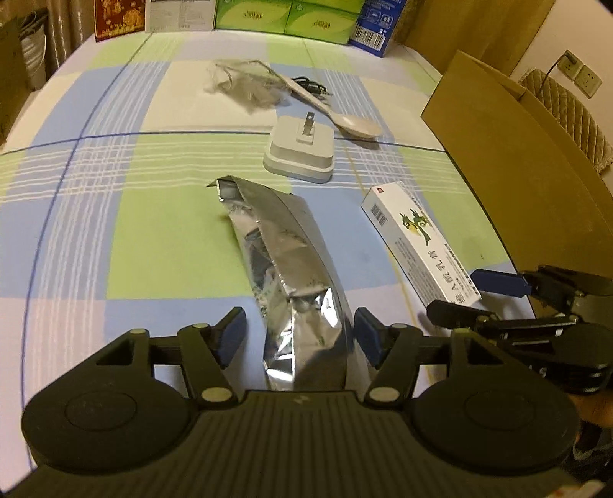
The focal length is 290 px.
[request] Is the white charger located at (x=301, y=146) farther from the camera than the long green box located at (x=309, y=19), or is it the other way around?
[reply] the long green box
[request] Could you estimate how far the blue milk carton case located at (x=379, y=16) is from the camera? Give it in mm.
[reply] 419 mm
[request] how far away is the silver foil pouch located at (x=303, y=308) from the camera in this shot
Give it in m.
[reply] 0.12 m
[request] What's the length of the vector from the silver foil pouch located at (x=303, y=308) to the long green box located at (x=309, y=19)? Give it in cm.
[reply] 54 cm
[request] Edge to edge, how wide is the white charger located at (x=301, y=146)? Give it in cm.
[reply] 6 cm
